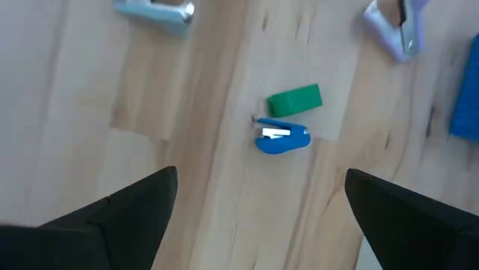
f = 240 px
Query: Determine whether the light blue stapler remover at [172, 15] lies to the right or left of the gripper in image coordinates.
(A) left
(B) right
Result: (A) left
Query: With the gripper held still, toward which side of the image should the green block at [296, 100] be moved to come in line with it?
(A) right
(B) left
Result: (B) left
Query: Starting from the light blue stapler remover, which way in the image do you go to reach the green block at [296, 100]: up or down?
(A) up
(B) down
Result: (B) down
